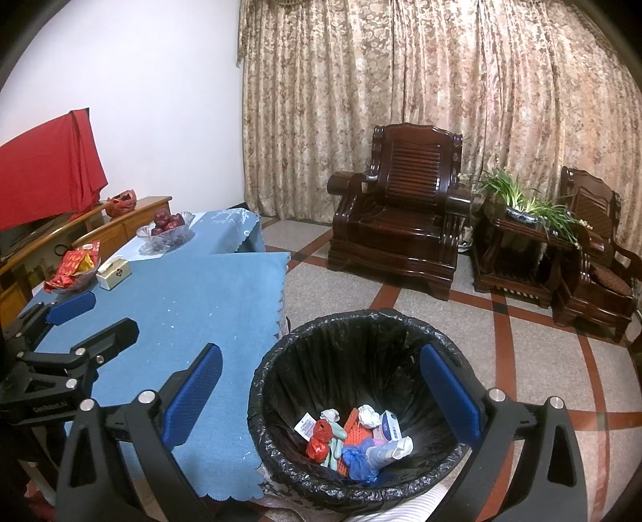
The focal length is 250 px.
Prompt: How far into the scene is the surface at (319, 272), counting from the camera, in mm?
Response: 1624 mm, roughly.

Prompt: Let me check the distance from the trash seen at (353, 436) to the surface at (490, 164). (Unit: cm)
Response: It comes to 189.6 cm.

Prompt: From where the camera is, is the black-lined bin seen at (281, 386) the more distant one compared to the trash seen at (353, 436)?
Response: no

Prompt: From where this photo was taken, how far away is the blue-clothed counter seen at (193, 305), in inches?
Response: 20.7 in or so.

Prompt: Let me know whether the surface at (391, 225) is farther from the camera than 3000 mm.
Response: no

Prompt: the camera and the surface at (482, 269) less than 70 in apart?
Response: yes

